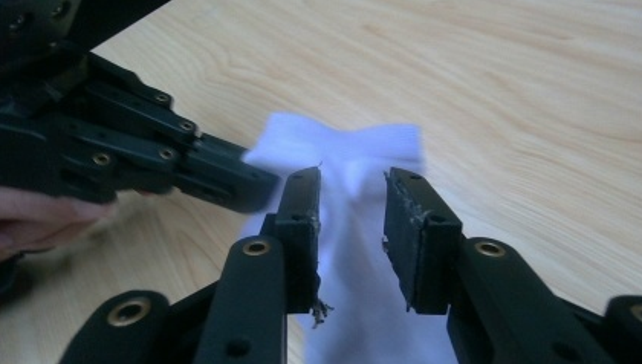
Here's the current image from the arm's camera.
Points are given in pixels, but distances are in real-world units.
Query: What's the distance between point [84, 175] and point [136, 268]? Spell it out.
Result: One hundred one millimetres
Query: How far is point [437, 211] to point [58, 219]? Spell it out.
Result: One hundred sixty-four millimetres
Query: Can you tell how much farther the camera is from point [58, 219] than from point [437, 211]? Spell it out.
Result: Seventy-six millimetres
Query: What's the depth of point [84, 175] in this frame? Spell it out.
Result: One hundred twenty-five millimetres
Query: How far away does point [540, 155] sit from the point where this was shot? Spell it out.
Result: One hundred eighty-six millimetres
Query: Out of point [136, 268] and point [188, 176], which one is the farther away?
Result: Point [136, 268]
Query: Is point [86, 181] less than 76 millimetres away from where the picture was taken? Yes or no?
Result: No
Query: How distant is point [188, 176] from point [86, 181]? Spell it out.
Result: Forty millimetres
